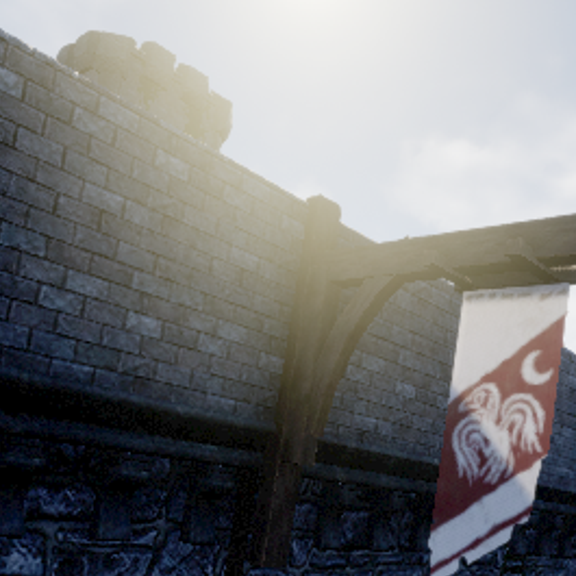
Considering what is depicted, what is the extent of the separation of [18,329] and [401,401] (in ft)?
16.1

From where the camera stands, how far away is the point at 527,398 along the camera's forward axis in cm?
585

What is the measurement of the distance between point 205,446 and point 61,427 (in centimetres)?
148

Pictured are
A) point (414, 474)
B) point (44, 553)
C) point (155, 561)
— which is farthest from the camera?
point (414, 474)

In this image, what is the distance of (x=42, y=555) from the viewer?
20.1ft

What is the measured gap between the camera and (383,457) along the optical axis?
8545mm

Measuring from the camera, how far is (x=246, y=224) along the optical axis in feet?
24.3

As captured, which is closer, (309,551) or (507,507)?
(507,507)

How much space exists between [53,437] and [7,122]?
8.04 feet

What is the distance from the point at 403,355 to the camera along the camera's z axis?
9.02 meters

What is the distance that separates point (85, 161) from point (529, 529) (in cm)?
994

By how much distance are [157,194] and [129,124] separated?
598 mm

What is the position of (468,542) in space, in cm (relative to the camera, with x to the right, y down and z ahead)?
(161, 228, 580)

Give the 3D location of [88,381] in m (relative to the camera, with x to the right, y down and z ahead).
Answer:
(-1.67, 0.84, 6.08)

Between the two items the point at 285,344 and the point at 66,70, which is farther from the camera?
the point at 285,344

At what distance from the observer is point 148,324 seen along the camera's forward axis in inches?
257

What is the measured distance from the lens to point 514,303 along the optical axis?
6.27 meters

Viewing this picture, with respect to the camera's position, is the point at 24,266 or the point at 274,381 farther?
the point at 274,381

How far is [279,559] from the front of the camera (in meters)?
7.03

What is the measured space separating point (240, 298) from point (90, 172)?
70.8 inches

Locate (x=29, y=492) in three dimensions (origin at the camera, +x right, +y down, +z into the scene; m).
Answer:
(-2.24, 1.81, 6.13)

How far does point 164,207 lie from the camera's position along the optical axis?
6771mm

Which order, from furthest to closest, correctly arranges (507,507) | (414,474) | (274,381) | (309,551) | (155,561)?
1. (414,474)
2. (309,551)
3. (274,381)
4. (155,561)
5. (507,507)
